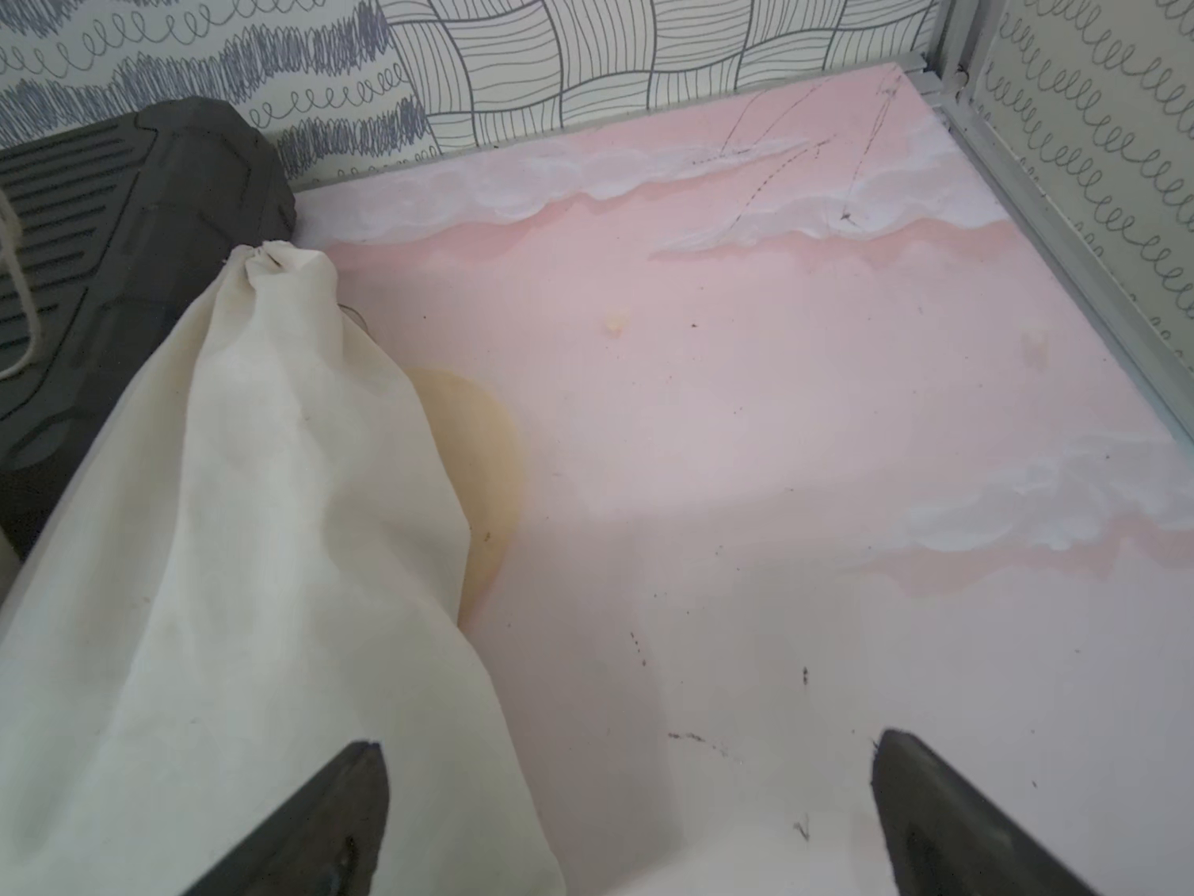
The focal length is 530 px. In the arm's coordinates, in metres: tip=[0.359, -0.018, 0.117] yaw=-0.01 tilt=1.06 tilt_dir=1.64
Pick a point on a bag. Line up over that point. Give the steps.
Bag: at (242, 536)
Where the gripper would land: (666, 805)
Gap right in the picture ≈ -0.094 m
Gap up in the picture ≈ 0.046 m
Picture right, in the arm's axes = (cos(yaw), sin(yaw)) = (cos(-0.01), sin(-0.01)) = (1.000, -0.010)
Picture up, in the arm's axes = (-sin(yaw), cos(yaw)) = (0.010, 1.000)
Move = gap right × picture right + gap up × picture up = -0.094 × (1.000, -0.010) + 0.046 × (0.010, 1.000) = (-0.094, 0.047) m
New position = tip + move = (0.359, -0.018) + (-0.094, 0.047) = (0.265, 0.029) m
Length of the move = √((-0.094)² + 0.047²) = 0.105 m
Lined up before moving (within 0.02 m)? 0.105 ≥ 0.02, so no
